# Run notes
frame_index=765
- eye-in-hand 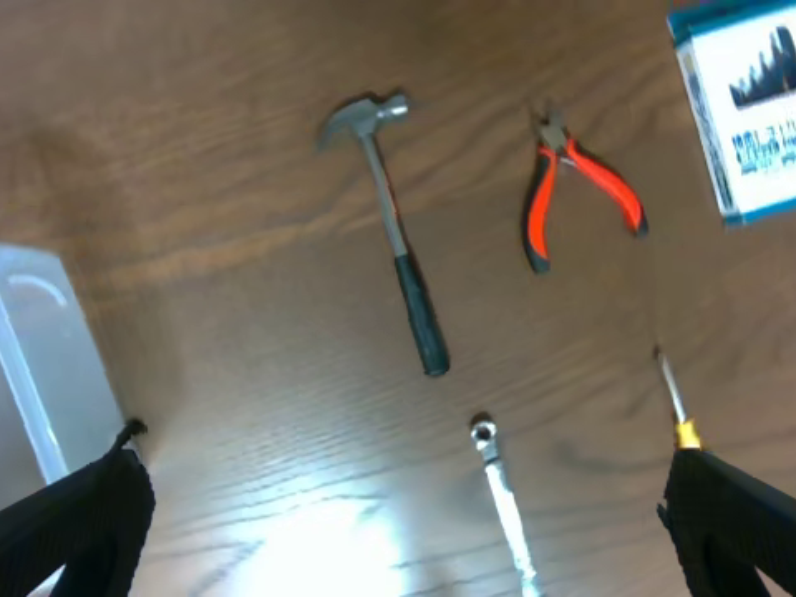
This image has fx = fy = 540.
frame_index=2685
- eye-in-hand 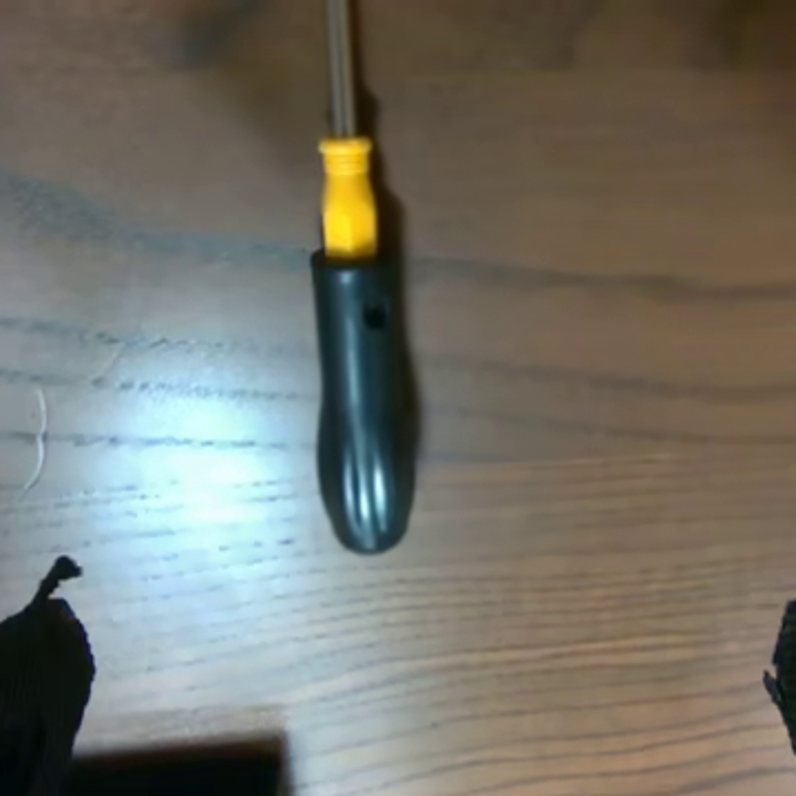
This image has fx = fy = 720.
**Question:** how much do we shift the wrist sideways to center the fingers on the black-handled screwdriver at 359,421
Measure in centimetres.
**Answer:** left: 1.5 cm

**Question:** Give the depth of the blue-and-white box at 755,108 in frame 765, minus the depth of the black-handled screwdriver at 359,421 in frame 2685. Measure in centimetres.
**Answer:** 18.2 cm

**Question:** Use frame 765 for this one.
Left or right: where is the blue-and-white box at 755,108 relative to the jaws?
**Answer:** right

